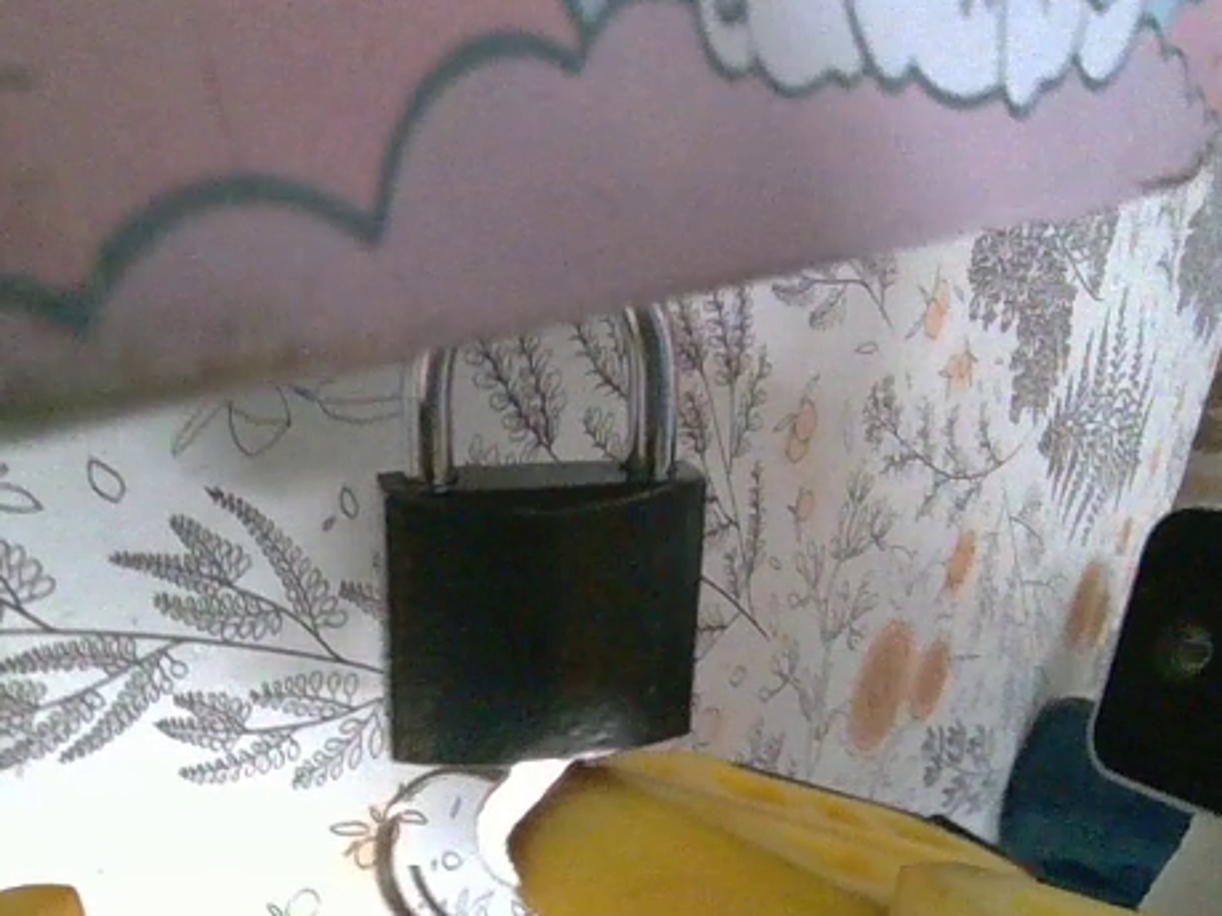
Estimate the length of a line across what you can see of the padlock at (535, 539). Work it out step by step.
Real span ≈ 3.0 cm
Opposite edges: (386, 545), (700, 534)
Span in the image = sqrt((700 - 386)^2 + (545 - 534)^2) = 314 px
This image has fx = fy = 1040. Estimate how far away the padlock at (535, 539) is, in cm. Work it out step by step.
Distance from the camera = focal length * real span / span in the image = 1040 * 3.0 / 314 = 9.9 cm
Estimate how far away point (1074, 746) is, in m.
0.423
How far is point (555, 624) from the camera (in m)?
0.096
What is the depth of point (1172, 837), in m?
0.390
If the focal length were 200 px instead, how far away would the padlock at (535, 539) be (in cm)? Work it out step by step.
Distance from the camera = focal length * real span / span in the image = 200 * 3.0 / 314 = 1.9 cm
